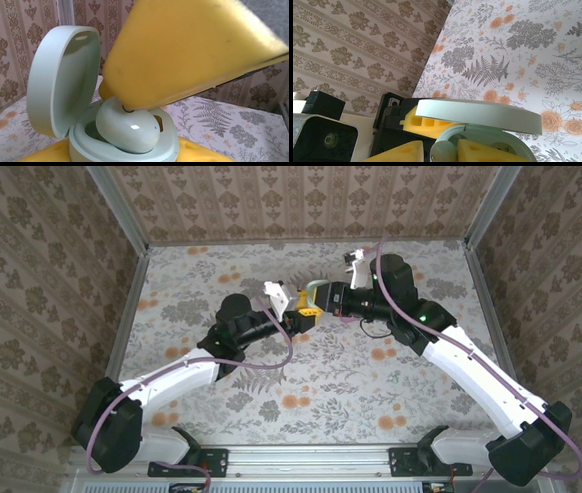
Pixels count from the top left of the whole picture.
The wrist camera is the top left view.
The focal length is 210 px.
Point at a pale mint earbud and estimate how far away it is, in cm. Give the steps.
Position in the image: (127, 129)
Edge pixels: (97, 115), (158, 140)
Span in pixels = √((158 − 97)² + (140 − 115)²) = 66 px
True span ≈ 2.1 cm
Distance = focal length × true span ÷ span in pixels = 210 × 2.1 ÷ 66 = 6.7 cm
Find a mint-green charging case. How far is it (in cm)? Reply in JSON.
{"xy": [120, 161], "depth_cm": 5.8}
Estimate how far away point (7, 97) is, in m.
0.634
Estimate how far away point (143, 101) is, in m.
0.055
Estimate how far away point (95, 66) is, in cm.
10.9
